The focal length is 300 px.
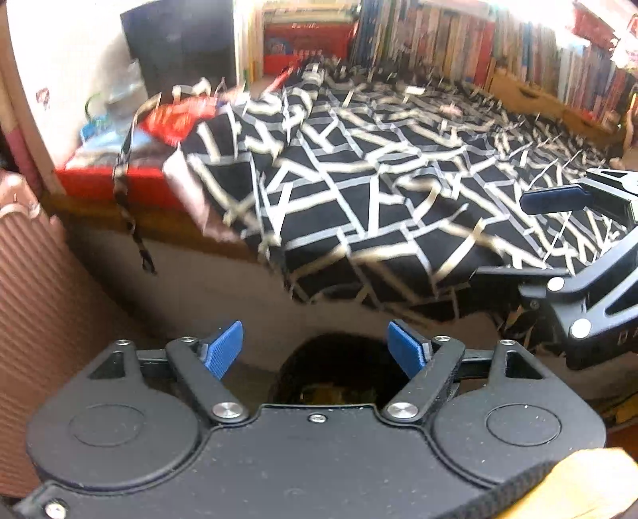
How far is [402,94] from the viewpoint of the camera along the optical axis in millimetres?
574

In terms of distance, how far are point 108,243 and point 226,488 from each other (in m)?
0.471

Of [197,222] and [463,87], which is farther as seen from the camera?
[463,87]

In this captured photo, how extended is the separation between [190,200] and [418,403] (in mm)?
274

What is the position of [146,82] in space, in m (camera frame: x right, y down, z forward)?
(-0.311, -0.310, 0.417)

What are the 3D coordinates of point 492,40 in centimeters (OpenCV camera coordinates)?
(44.0, -53.1, 51.4)

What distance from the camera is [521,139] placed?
0.493 meters

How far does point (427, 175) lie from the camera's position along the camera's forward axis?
359 mm

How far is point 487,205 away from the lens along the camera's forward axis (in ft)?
1.126

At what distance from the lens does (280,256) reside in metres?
0.292

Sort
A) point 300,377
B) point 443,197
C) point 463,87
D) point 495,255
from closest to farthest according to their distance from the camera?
1. point 495,255
2. point 443,197
3. point 300,377
4. point 463,87

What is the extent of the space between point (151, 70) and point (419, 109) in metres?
0.514

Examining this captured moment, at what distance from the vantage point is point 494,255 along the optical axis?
0.283 meters

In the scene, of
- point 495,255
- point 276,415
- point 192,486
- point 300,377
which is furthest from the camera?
point 300,377

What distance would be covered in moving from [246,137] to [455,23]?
0.635m

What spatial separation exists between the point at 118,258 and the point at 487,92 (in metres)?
0.895

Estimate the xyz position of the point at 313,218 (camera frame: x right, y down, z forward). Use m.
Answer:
(-0.004, -0.036, 0.316)

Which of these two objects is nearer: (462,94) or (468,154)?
(468,154)

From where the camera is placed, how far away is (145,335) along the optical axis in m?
0.581

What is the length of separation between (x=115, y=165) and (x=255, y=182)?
7.42 inches

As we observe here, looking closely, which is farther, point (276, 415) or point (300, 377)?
point (300, 377)

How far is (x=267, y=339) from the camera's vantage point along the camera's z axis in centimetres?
58.7

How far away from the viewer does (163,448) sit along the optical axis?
0.044m
